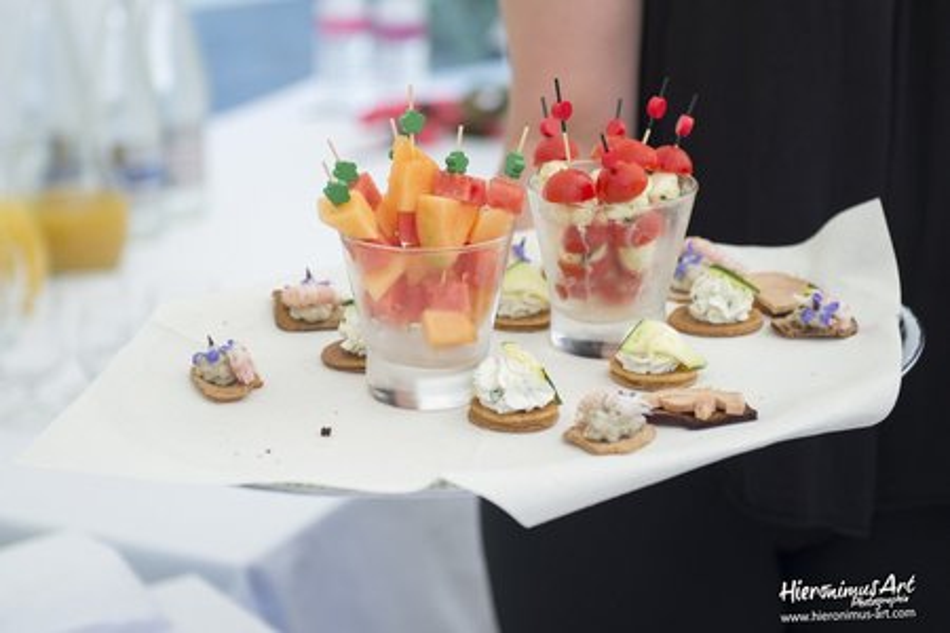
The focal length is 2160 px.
Query: Compute the depth of the glass cup seen at (606, 264) in camera coordinates. In cm, please. Answer in a sentence.
Result: From the lens, the glass cup seen at (606, 264) is about 103.9 centimetres away.
Query: Tell me if the verrine with fruit seen at (425, 264) is beyond 200 centimetres from the camera. Reply YES or NO.
Result: NO.
Query: Which would the camera see as farther away: the round cracker seen at (714, 328) or the spot at pixel (302, 539)? Answer in a sentence.
Result: In this photo, of the round cracker seen at (714, 328) and the spot at pixel (302, 539), the more distant one is the spot at pixel (302, 539).
